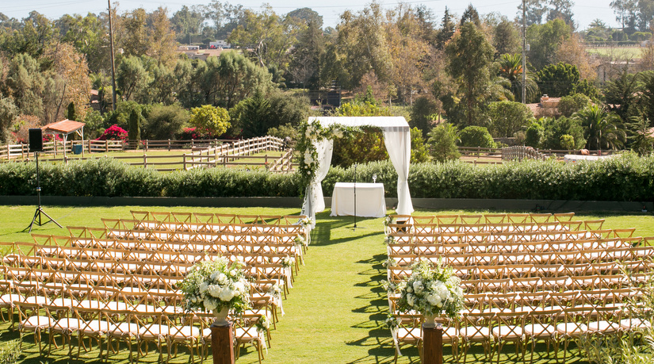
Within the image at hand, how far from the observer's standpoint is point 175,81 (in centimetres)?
5565

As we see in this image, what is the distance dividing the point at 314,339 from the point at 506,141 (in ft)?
103

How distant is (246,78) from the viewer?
178 feet

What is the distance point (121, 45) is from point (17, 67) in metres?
28.3

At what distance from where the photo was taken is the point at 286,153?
86.2 feet

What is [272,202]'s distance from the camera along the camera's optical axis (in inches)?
756

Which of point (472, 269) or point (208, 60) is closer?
point (472, 269)

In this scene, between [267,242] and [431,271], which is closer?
[431,271]

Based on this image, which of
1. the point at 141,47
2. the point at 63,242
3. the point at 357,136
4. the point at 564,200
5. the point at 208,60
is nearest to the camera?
the point at 63,242

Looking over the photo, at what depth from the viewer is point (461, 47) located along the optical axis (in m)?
41.0

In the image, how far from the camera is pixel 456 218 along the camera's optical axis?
42.3 ft

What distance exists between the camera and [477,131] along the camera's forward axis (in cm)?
3483

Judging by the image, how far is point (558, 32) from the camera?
2981 inches

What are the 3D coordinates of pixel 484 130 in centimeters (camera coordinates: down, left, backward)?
(-297, -909, -3482)

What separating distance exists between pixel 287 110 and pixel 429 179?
2402 centimetres

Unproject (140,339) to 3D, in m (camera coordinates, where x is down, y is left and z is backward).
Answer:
(2.02, 2.39, -7.90)

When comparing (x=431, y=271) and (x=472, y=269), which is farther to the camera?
(x=472, y=269)

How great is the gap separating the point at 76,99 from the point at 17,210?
31.0m

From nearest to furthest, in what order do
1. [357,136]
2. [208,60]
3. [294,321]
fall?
1. [294,321]
2. [357,136]
3. [208,60]

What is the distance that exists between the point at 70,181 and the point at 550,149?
23.9 meters

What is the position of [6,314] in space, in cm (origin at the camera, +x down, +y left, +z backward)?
(213, 514, -993)

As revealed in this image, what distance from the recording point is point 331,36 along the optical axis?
75487 mm

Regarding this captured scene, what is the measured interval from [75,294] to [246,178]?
35.0ft
